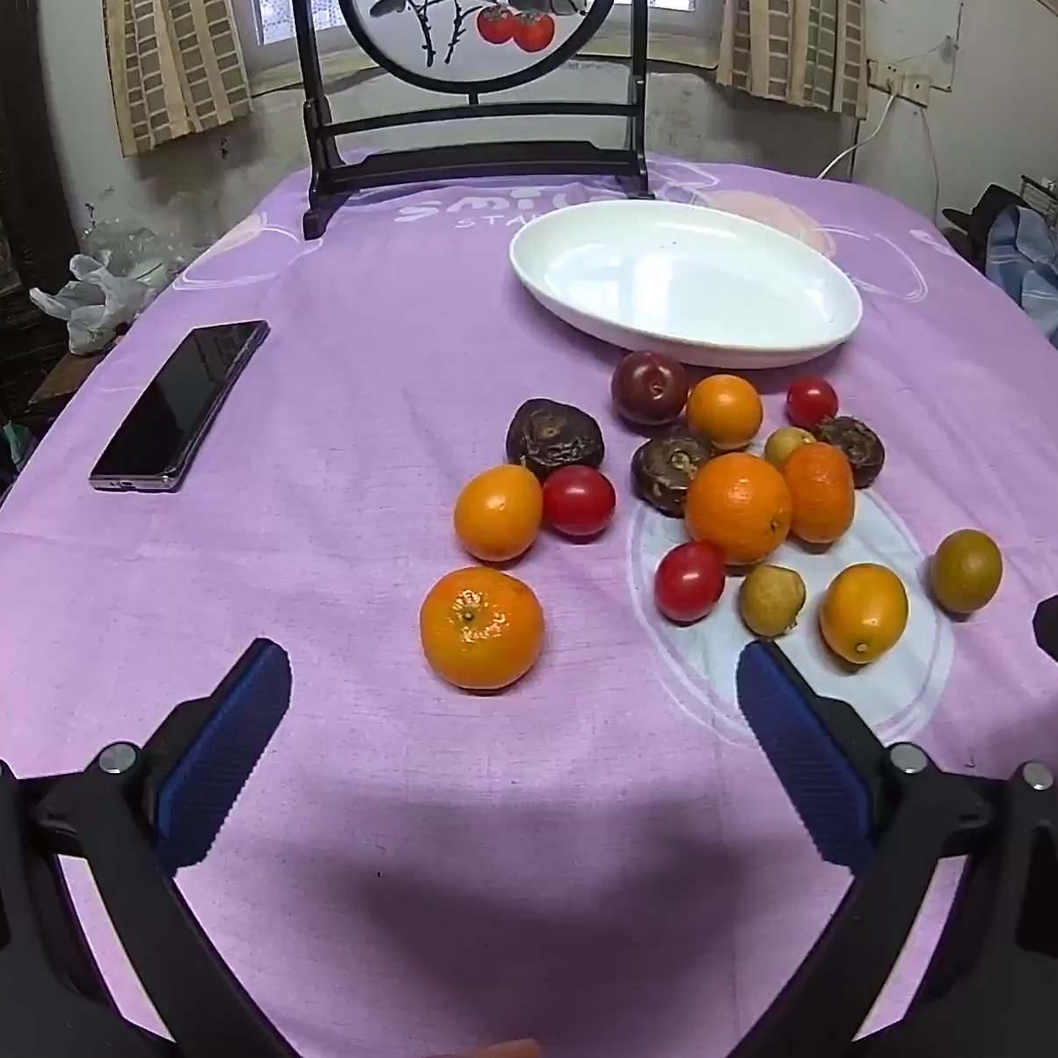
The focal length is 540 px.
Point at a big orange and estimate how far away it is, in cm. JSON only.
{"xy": [483, 623], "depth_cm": 17.1}
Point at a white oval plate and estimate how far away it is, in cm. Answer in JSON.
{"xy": [703, 286], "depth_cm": 37.0}
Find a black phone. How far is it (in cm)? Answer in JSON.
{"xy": [150, 452], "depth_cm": 26.7}
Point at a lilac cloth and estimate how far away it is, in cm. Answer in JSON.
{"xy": [434, 869], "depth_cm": 14.2}
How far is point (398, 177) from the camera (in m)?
0.516
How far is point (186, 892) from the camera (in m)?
0.128
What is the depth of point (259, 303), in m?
0.381
